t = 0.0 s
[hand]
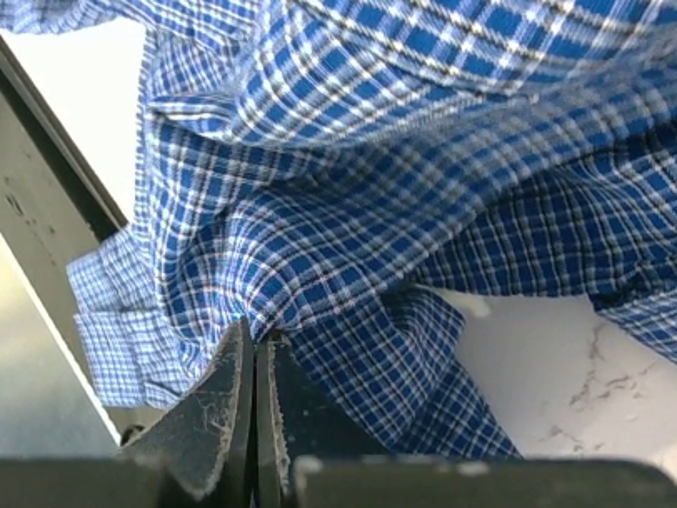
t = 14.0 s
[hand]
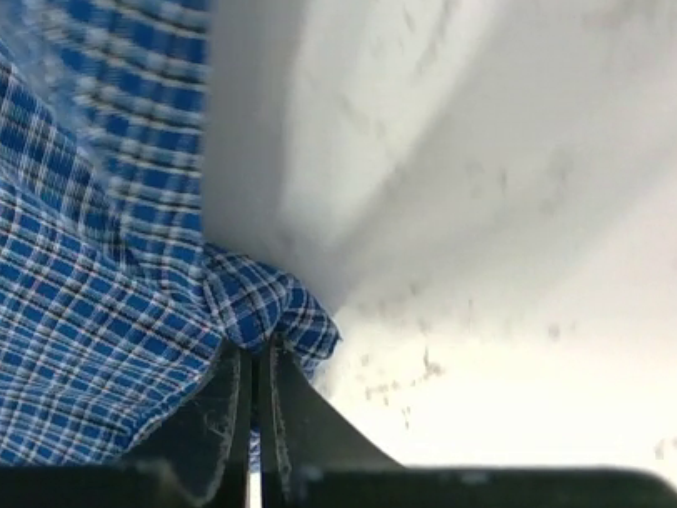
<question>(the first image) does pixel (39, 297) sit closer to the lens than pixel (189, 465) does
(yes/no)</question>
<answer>no</answer>
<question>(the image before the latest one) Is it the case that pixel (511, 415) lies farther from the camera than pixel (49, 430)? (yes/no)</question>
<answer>no</answer>
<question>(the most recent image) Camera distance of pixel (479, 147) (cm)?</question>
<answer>around 12.7 centimeters</answer>
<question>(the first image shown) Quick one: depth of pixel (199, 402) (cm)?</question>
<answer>around 9.7 centimeters</answer>
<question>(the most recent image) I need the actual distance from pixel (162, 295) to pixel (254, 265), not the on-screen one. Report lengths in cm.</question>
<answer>around 2.4 centimeters</answer>
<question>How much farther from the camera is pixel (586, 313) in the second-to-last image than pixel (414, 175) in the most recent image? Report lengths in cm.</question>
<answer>8.2 centimeters</answer>
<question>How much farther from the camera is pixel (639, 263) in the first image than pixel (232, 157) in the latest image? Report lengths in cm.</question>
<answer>4.3 centimeters</answer>
